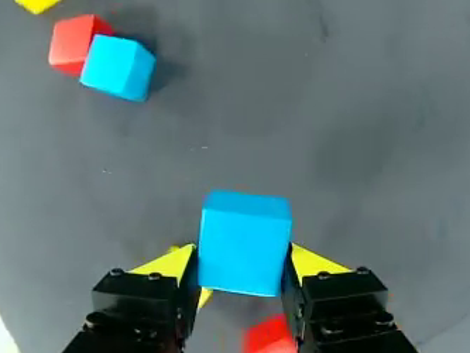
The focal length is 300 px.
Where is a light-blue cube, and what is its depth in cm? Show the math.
Location: (246, 228)
Endpoints: (199, 238), (287, 248)
Size in the image = sqrt((287 - 199)^2 + (248 - 238)^2) = 89 px
Physical size ≈ 2.9 cm
Depth = focal length * physical size / size in the image = 300 * 2.9 / 89 = 9.8 cm
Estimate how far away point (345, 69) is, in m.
0.17
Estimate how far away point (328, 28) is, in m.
0.17
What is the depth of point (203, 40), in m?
0.17
